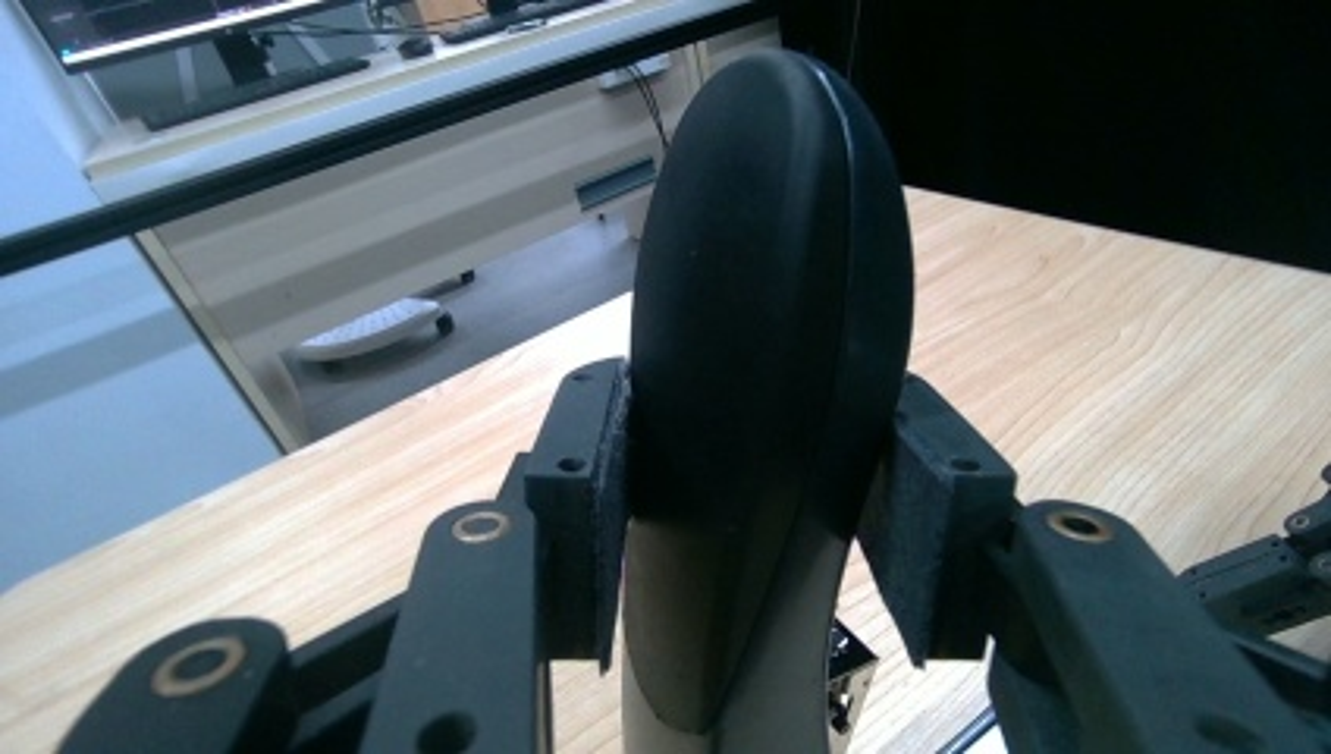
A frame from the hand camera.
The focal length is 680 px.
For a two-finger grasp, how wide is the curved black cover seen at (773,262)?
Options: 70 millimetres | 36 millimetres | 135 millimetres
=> 36 millimetres
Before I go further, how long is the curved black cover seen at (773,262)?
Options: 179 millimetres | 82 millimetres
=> 82 millimetres
